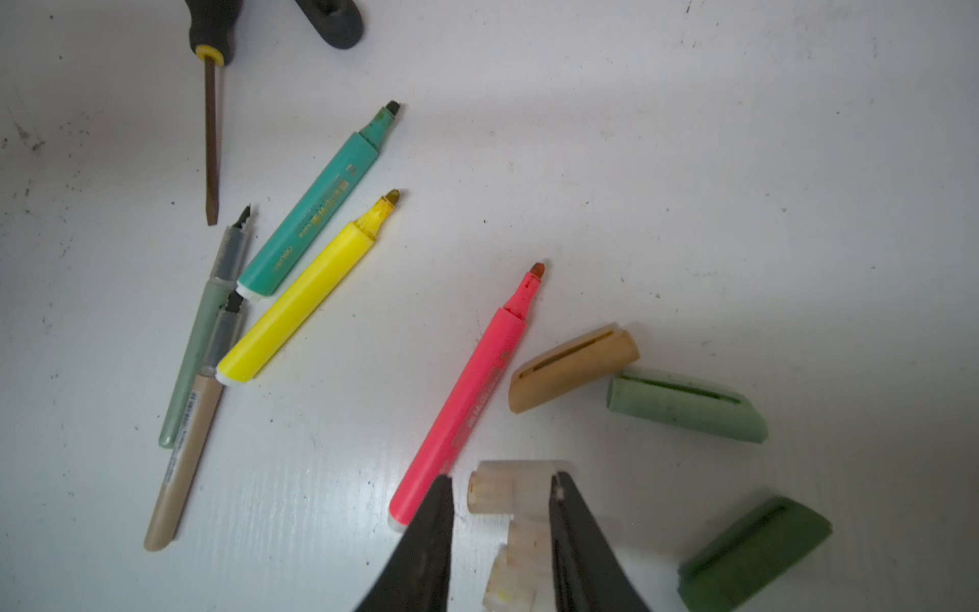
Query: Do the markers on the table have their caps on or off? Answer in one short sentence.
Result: The markers have their caps off.
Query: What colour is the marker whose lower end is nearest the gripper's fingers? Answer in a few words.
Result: Bright pink
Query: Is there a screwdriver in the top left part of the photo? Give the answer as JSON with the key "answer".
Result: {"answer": "yes"}
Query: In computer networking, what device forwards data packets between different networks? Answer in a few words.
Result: A router
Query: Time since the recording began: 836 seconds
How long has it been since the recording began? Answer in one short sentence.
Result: It has been 836 seconds since the recording began.
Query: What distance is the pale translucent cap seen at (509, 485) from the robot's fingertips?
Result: about 5.6 cm
